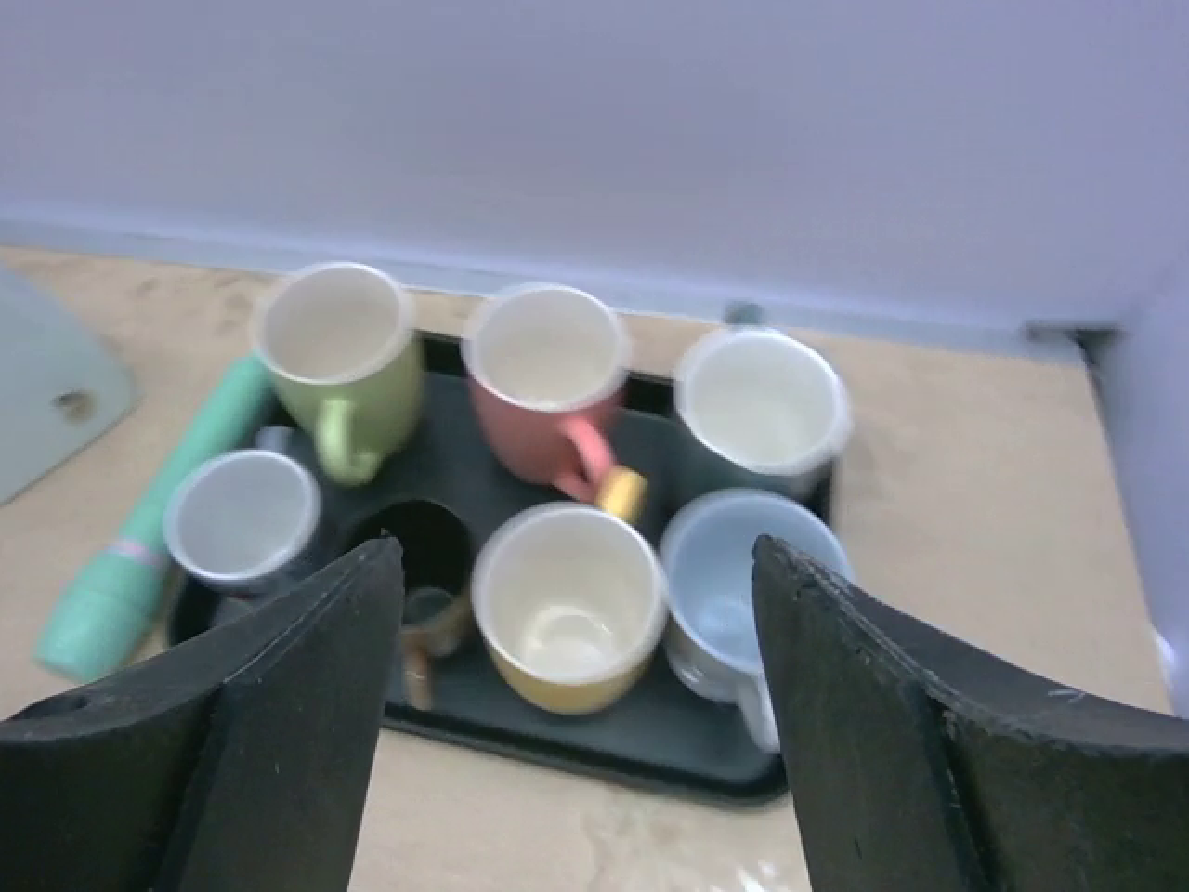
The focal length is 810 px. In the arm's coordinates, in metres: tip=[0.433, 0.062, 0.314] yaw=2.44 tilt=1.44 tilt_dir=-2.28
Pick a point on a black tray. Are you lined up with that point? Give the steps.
Black tray: at (597, 742)
Where the gripper would land, going straight down: (561, 866)
Error right in the picture: about 0.018 m
Error up in the picture: about 0.057 m
Picture right, in the arm's axes = (cos(yaw), sin(yaw)) = (cos(2.44), sin(2.44)) = (-0.764, 0.645)
Picture up, in the arm's axes = (-sin(yaw), cos(yaw)) = (-0.645, -0.764)
Move = error right * picture right + error up * picture up = 0.018 * (-0.764, 0.645) + 0.057 * (-0.645, -0.764) = (-0.051, -0.032) m
Goal = tip + move = (0.433, 0.062) + (-0.051, -0.032) = (0.382, 0.030) m
Length of the move = sqrt((-0.051)^2 + (-0.032)^2) = 0.060 m
Lined up (within 0.02 m)? 0.060 >= 0.02, so no
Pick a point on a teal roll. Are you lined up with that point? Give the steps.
Teal roll: at (138, 547)
Where the gripper would land, going straight down: (561, 866)
Error right in the picture: about -0.224 m
Error up in the picture: about 0.144 m
Picture right, in the arm's axes = (cos(yaw), sin(yaw)) = (cos(2.44), sin(2.44)) = (-0.764, 0.645)
Picture up, in the arm's axes = (-sin(yaw), cos(yaw)) = (-0.645, -0.764)
Move = error right * picture right + error up * picture up = -0.224 * (-0.764, 0.645) + 0.144 * (-0.645, -0.764) = (0.078, -0.254) m
Goal = tip + move = (0.433, 0.062) + (0.078, -0.254) = (0.511, -0.192) m
Length of the move = sqrt(0.078^2 + (-0.254)^2) = 0.266 m
Lined up (within 0.02 m)? 0.266 >= 0.02, so no
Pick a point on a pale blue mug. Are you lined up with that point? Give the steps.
Pale blue mug: at (708, 595)
Where the gripper would land, going straight down: (561, 866)
Error right in the picture: about 0.074 m
Error up in the picture: about 0.117 m
Picture right, in the arm's axes = (cos(yaw), sin(yaw)) = (cos(2.44), sin(2.44)) = (-0.764, 0.645)
Picture up, in the arm's axes = (-sin(yaw), cos(yaw)) = (-0.645, -0.764)
Move = error right * picture right + error up * picture up = 0.074 * (-0.764, 0.645) + 0.117 * (-0.645, -0.764) = (-0.132, -0.042) m
Goal = tip + move = (0.433, 0.062) + (-0.132, -0.042) = (0.301, 0.020) m
Length of the move = sqrt((-0.132)^2 + (-0.042)^2) = 0.139 m
Lined up (within 0.02 m)? 0.139 >= 0.02, so no
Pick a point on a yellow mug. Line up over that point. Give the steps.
Yellow mug: at (569, 595)
Where the gripper would land, going straight down: (561, 866)
Error right in the picture: about 0.003 m
Error up in the picture: about 0.116 m
Picture right, in the arm's axes = (cos(yaw), sin(yaw)) = (cos(2.44), sin(2.44)) = (-0.764, 0.645)
Picture up, in the arm's axes = (-sin(yaw), cos(yaw)) = (-0.645, -0.764)
Move = error right * picture right + error up * picture up = 0.003 * (-0.764, 0.645) + 0.116 * (-0.645, -0.764) = (-0.077, -0.087) m
Goal = tip + move = (0.433, 0.062) + (-0.077, -0.087) = (0.356, -0.025) m
Length of the move = sqrt((-0.077)^2 + (-0.087)^2) = 0.116 m
Already lined up (within 0.02 m)? 0.116 >= 0.02, so no
